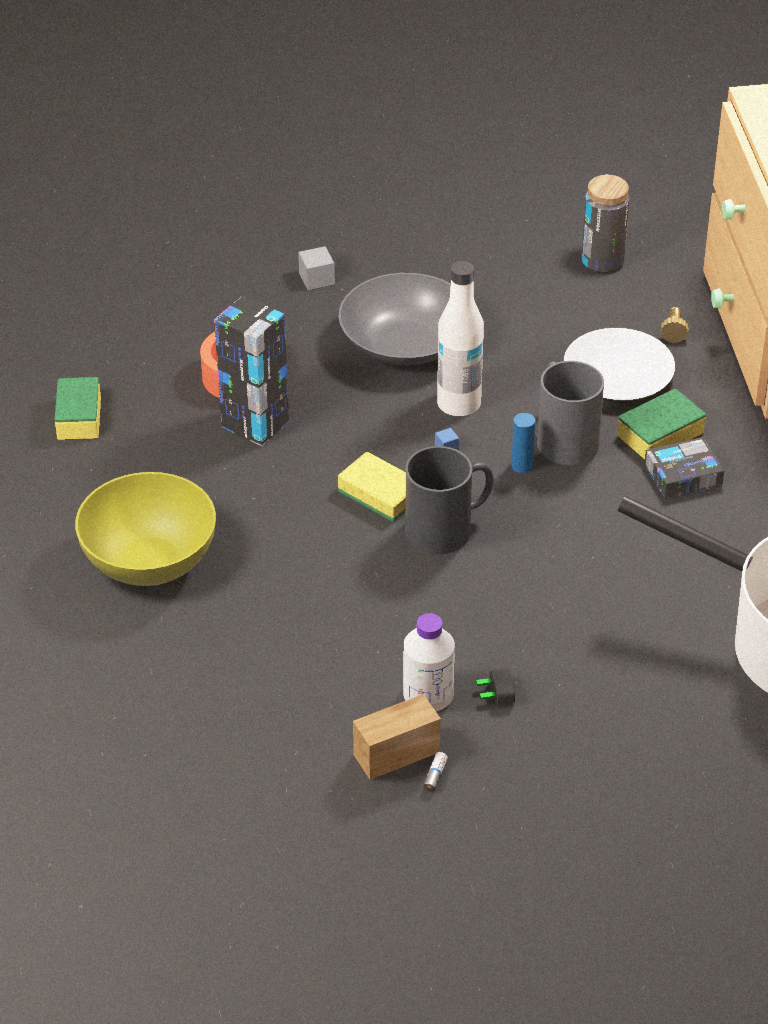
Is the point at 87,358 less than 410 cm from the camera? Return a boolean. True
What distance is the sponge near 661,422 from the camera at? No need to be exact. It's 313 cm away.
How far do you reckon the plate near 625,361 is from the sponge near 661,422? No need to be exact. About 17 cm apart.
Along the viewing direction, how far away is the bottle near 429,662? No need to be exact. It's roughly 275 cm from the lens.
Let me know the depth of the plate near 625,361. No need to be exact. About 327 cm from the camera.
